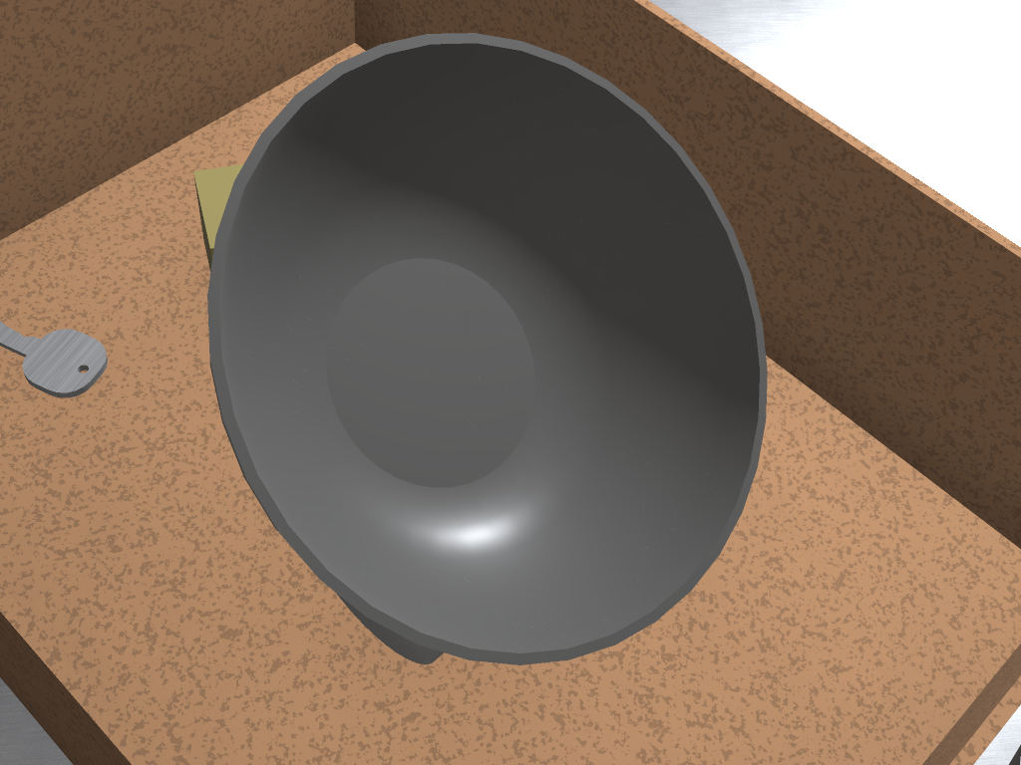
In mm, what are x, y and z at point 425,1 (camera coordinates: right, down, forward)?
(-37, -164, 565)

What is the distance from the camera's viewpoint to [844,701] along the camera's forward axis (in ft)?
1.466

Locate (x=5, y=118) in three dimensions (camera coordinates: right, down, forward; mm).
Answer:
(-191, -100, 496)

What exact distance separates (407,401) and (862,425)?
208 millimetres

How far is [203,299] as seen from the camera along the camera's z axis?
0.525 metres

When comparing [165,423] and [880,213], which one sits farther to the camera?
[165,423]

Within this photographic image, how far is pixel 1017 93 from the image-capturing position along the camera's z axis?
0.648 m

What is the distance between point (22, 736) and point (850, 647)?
0.914 feet

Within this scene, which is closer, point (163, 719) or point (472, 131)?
point (472, 131)

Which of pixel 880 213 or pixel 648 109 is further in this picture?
pixel 648 109

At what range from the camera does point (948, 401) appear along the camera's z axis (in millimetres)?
473

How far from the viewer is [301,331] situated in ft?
1.244

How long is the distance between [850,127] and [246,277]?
369 millimetres

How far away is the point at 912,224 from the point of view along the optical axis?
43.9 centimetres

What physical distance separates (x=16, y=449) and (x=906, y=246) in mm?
324

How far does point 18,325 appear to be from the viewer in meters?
0.509

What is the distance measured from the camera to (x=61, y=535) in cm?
45.8
